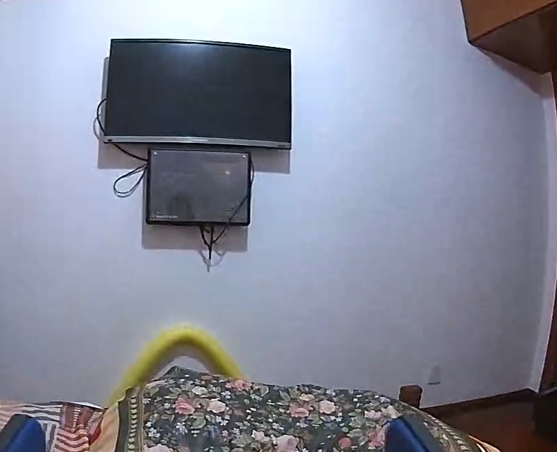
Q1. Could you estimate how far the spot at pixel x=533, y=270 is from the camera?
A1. About 225 centimetres.

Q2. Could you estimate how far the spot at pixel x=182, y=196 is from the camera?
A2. About 158 centimetres.

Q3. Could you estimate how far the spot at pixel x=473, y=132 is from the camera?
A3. About 208 centimetres.

